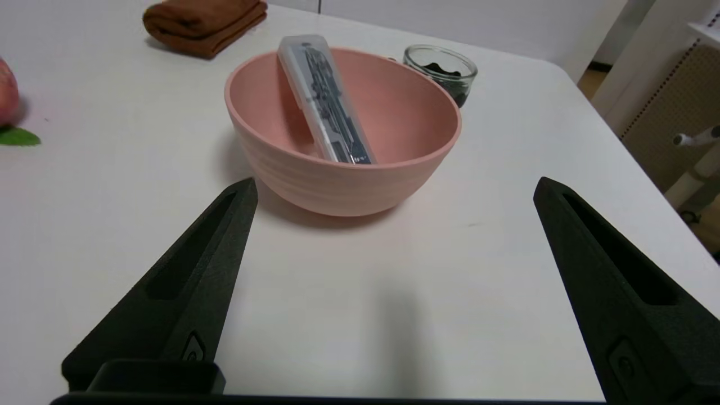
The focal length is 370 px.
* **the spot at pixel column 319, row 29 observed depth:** 524 millimetres
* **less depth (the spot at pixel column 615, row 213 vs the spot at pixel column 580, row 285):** The spot at pixel column 580, row 285
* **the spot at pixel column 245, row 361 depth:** 182 millimetres
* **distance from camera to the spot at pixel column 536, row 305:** 237 millimetres
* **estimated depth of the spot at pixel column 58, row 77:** 332 millimetres
